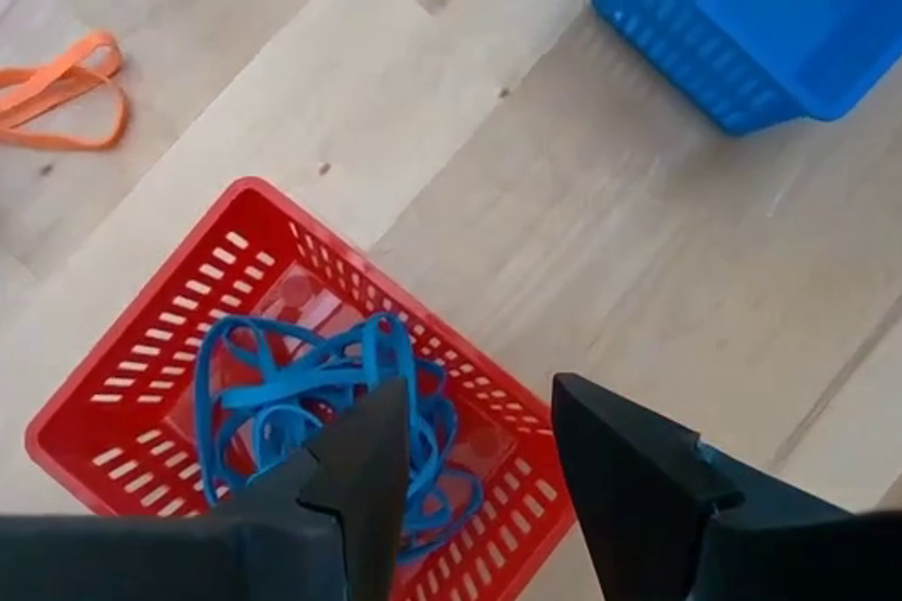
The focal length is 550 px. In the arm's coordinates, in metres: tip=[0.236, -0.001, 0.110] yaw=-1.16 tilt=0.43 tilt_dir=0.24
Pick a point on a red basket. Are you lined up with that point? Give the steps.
Red basket: at (104, 381)
Spot straight below the gripper: (433, 380)
Offset right in the image ≈ -0.112 m
Offset up in the image ≈ 0.001 m
Image right, in the arm's axes = (cos(yaw), sin(yaw)) = (cos(-1.16), sin(-1.16)) = (0.399, -0.917)
Image up, in the arm's axes = (-sin(yaw), cos(yaw)) = (0.917, 0.399)
Move = offset right × image right + offset up × image up = -0.112 × (0.399, -0.917) + 0.001 × (0.917, 0.399) = (-0.044, 0.103) m
Goal = tip + move = (0.236, -0.001) + (-0.044, 0.103) = (0.192, 0.102) m
Length of the move = √((-0.044)² + 0.103²) = 0.112 m
Lined up (within 0.02 m)? 0.112 ≥ 0.02, so no
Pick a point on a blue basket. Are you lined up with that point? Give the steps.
Blue basket: at (762, 61)
Spot straight below the gripper: (433, 380)
Offset right in the image ≈ 0.110 m
Offset up in the image ≈ 0.109 m
Image right, in the arm's axes = (cos(yaw), sin(yaw)) = (cos(-1.16), sin(-1.16)) = (0.399, -0.917)
Image up, in the arm's axes = (-sin(yaw), cos(yaw)) = (0.917, 0.399)
Move = offset right × image right + offset up × image up = 0.110 × (0.399, -0.917) + 0.109 × (0.917, 0.399) = (0.144, -0.057) m
Goal = tip + move = (0.236, -0.001) + (0.144, -0.057) = (0.380, -0.058) m
Length of the move = √(0.144² + (-0.057)²) = 0.155 m
Lined up (within 0.02 m)? 0.155 ≥ 0.02, so no
